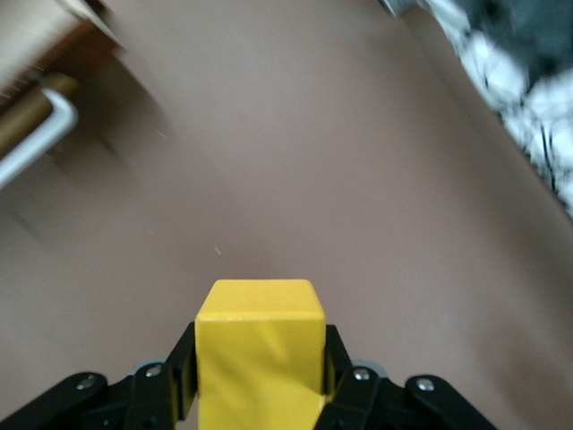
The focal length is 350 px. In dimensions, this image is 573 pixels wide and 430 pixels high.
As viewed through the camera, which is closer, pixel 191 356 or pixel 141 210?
pixel 191 356

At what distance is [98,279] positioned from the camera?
1.693 ft

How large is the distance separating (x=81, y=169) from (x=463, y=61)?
573 mm

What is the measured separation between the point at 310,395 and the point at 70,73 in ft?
1.521

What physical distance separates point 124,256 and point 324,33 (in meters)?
0.441

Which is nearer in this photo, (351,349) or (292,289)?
(292,289)

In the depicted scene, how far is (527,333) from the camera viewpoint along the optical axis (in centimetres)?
55.5

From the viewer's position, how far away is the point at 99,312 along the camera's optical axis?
0.520 meters

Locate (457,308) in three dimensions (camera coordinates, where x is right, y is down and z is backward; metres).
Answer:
(0.267, 0.146, -0.546)

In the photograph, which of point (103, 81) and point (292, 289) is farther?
point (103, 81)

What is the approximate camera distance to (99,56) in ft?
1.445

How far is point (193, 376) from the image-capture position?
0.141 metres

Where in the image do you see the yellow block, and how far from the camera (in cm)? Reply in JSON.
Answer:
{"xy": [260, 346], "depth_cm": 14.0}

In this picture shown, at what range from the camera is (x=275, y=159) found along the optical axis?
1.684ft

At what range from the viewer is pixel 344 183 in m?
0.521

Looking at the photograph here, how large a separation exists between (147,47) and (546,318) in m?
0.743

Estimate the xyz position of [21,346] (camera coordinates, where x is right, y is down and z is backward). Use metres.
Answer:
(-0.405, 0.196, -0.519)

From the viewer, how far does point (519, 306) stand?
0.551 meters
